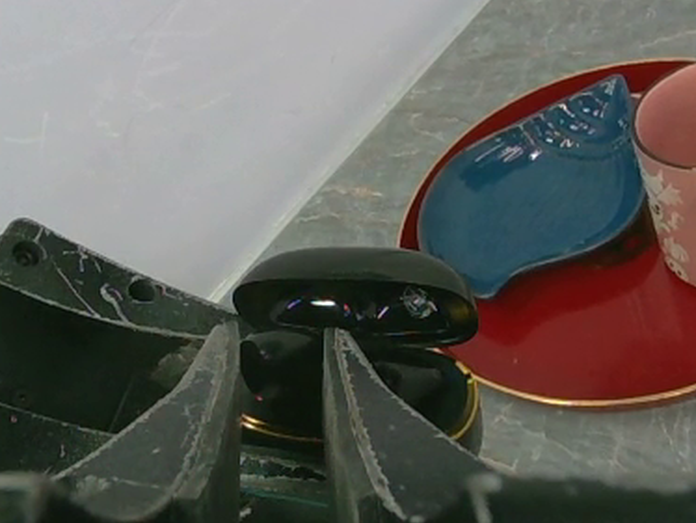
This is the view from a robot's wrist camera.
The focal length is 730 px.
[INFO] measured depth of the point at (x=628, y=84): 0.590 m
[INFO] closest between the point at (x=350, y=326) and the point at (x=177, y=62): The point at (x=350, y=326)
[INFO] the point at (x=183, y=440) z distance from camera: 0.089 m
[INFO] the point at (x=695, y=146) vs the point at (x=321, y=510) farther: The point at (x=695, y=146)
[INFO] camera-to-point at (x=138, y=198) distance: 0.671 m
